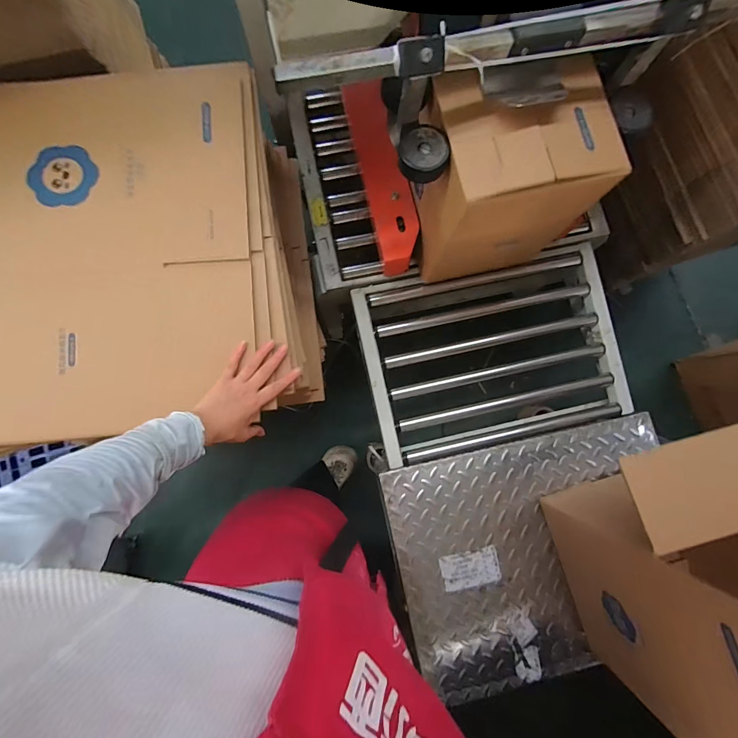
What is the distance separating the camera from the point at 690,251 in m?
0.913

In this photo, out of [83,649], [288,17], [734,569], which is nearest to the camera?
[83,649]

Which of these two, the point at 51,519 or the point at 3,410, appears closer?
the point at 51,519

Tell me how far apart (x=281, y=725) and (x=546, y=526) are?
2.637 feet

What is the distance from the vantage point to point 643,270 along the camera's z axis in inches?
41.03

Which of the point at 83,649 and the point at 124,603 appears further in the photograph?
the point at 124,603

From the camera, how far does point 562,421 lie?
85.9cm

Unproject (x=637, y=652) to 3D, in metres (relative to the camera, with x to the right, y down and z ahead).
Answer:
(0.449, 0.475, 0.607)

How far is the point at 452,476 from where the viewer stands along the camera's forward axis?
0.823 meters

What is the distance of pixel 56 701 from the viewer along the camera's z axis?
144mm

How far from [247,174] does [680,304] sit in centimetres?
169.2

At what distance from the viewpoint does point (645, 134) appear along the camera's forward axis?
2.840 feet

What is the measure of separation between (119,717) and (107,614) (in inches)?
2.34

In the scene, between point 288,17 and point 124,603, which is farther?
point 288,17

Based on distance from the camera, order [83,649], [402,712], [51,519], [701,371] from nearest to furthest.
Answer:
1. [83,649]
2. [402,712]
3. [51,519]
4. [701,371]

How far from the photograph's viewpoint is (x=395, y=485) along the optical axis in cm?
82.5

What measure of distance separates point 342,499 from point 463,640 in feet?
1.994

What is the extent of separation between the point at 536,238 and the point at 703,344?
1329mm

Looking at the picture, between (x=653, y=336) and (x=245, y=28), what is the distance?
5.547ft

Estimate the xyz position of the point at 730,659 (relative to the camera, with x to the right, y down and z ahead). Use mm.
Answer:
(423, 341, 425)

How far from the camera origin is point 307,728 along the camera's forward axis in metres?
0.178

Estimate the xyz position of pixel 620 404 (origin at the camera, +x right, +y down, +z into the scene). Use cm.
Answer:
(60.3, 8.4, 86.8)

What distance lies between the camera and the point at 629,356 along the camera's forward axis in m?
1.528
